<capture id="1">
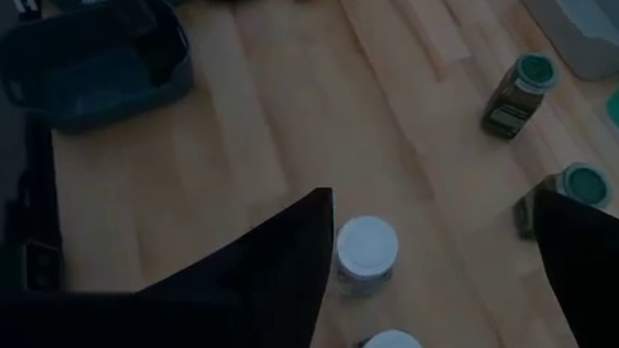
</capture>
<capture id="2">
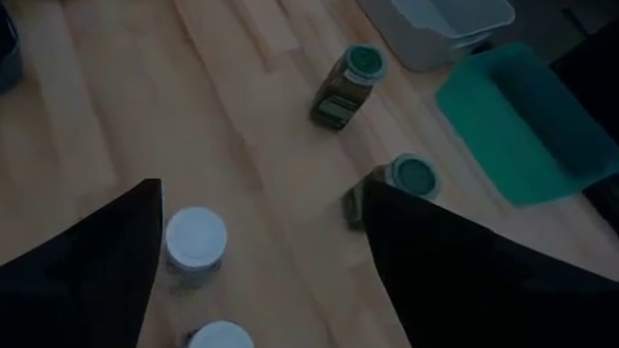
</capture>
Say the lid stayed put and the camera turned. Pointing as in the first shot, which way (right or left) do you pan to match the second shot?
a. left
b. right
b.

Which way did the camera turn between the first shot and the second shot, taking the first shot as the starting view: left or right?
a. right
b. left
a.

